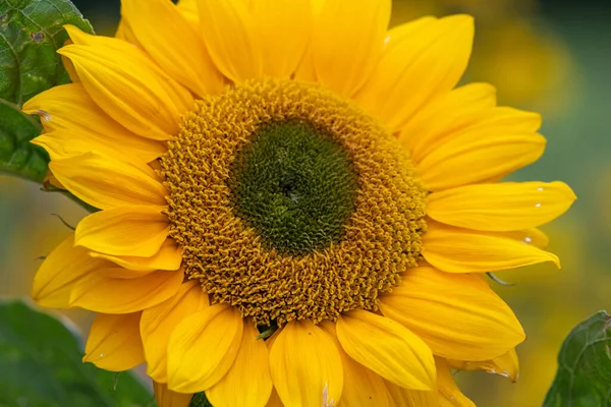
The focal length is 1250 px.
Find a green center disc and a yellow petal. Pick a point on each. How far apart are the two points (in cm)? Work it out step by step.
Green center disc: pixel (293, 186), depth ≈ 41.3 cm
Yellow petal: pixel (501, 205), depth ≈ 42.0 cm
Offset in the image plane ≈ 7.0 cm
Depth offset = 42.0 - 41.3 = 0.7 cm
Distance = sqrt(offset in the image plane^2 + depth offset^2) = sqrt(7.0^2 + 0.7^2) = 7.0 cm
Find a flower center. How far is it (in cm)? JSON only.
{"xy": [290, 201], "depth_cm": 41.1}
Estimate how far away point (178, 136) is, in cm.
41.0
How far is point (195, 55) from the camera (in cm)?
41.4
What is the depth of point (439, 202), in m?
0.427
